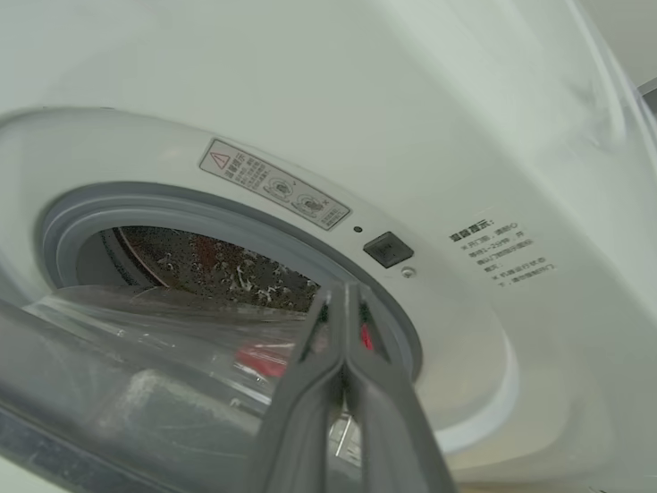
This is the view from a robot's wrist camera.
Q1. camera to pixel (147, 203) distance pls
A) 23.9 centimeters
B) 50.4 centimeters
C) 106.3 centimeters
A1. A

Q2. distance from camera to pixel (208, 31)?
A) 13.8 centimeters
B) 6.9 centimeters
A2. A

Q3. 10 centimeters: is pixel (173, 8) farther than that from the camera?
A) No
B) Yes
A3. B

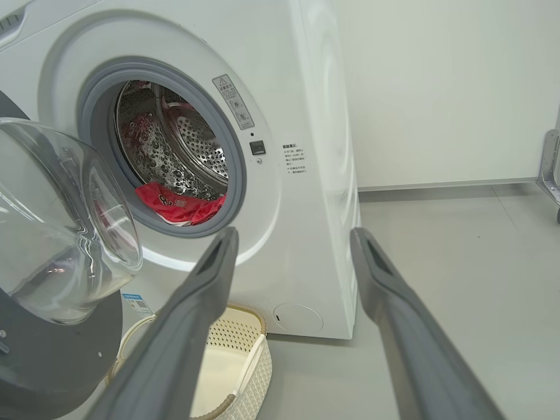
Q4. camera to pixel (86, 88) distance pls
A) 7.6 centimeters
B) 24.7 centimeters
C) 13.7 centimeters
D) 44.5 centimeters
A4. D

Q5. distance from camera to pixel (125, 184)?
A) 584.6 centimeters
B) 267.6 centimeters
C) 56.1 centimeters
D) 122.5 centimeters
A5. C

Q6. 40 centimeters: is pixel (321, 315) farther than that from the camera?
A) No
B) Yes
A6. B

